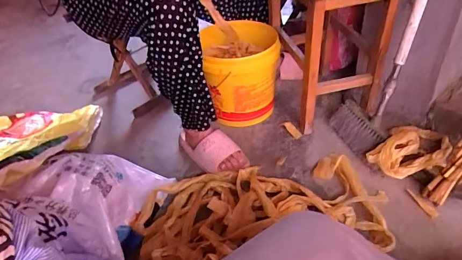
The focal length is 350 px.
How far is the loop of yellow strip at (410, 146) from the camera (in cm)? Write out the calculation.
Endpoints: (367, 161), (448, 137)
Real size ≈ 21.8 cm
Size in the image = √((448 - 367)² + (161 - 137)²) = 84 px
Distance from the camera = focal length · real size / size in the image = 350 · 21.8 / 84 = 90.8 cm
